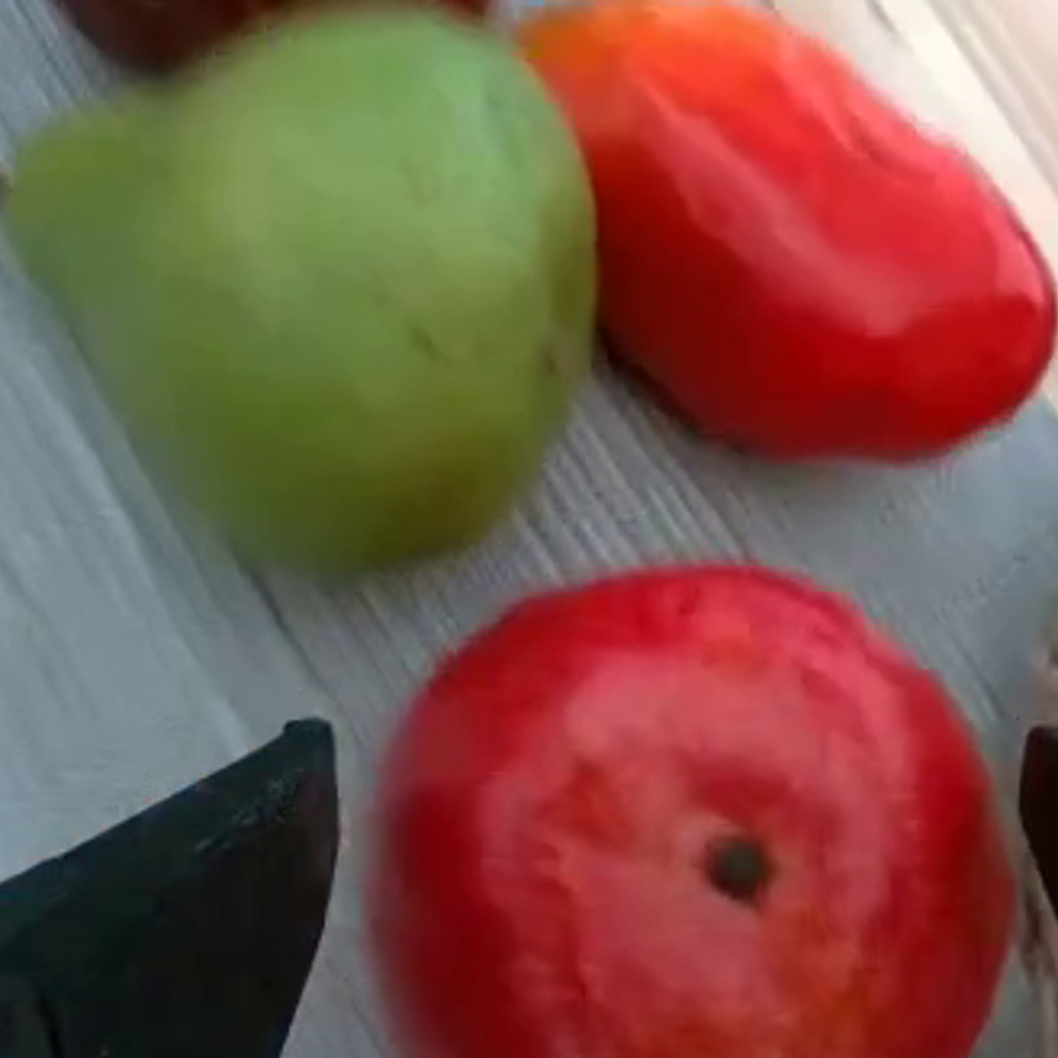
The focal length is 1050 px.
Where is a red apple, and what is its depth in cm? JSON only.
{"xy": [696, 853], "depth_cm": 9.9}
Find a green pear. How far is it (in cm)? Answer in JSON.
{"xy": [326, 274], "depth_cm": 11.7}
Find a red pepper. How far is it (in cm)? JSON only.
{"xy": [811, 236], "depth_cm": 16.8}
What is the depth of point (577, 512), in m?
0.190
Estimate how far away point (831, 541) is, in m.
0.208
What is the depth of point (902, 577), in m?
0.209
